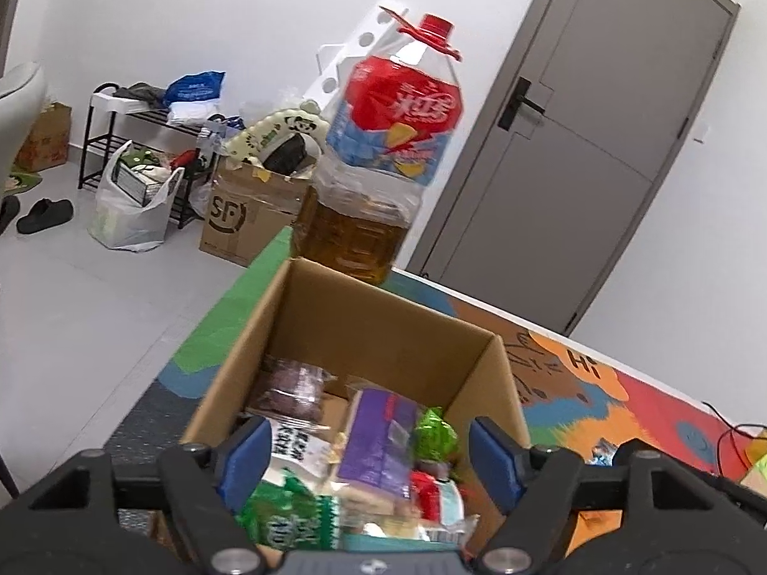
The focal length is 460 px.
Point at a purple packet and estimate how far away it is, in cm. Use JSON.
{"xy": [384, 418], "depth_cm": 28.7}
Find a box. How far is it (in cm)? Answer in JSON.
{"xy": [315, 314], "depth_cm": 31.2}
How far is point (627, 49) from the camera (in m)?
1.46
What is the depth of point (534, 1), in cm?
143.7
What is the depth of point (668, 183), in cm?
165.0
